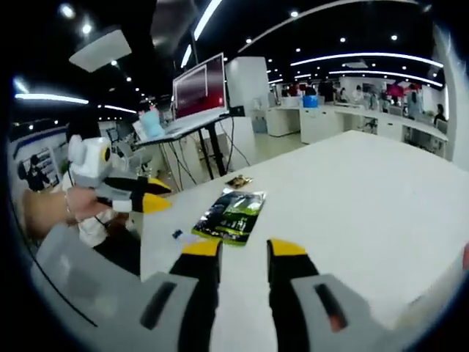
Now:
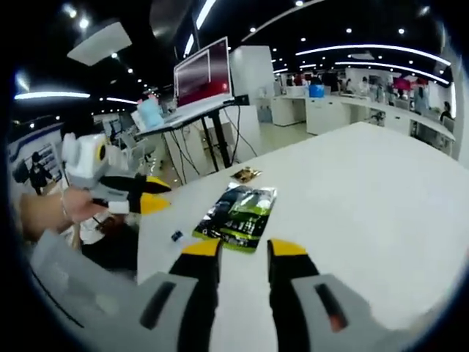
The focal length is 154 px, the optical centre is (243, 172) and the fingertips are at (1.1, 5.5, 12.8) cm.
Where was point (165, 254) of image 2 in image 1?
[166, 252]
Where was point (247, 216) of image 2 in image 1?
[239, 216]
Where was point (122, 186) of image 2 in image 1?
[126, 187]
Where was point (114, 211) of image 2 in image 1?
[118, 210]
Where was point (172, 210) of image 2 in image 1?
[173, 210]
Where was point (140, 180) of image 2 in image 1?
[142, 181]
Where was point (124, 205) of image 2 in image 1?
[127, 204]
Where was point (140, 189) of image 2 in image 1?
[142, 190]
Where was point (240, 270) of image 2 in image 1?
[239, 269]
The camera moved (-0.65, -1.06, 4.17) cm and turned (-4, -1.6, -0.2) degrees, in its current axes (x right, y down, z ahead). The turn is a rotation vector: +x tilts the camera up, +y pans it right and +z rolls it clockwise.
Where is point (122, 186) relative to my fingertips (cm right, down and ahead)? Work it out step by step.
In image 1: (126, 187)
Lens distortion: too large to triangulate
Estimated depth: about 19.7 cm
Right of the camera: about -20.0 cm
Down from the camera: about 2.4 cm
From the fingertips = (right, down, depth) - fingertips = (-20.0, 2.4, 19.7) - (1.1, 5.5, 12.8) = (-21.1, -3.1, 6.9) cm
If I closed now, would that point be between the fingertips? no
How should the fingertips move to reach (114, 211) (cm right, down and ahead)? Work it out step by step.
In image 1: (118, 210)
Lens distortion: too large to triangulate
Estimated depth: about 15.7 cm
Right of the camera: about -18.4 cm
Down from the camera: about 5.6 cm
From the fingertips = (right, down, depth) - fingertips = (-18.4, 5.6, 15.7) - (1.1, 5.5, 12.8) = (-19.5, 0.1, 2.9) cm
If I closed now, would that point be between the fingertips? no
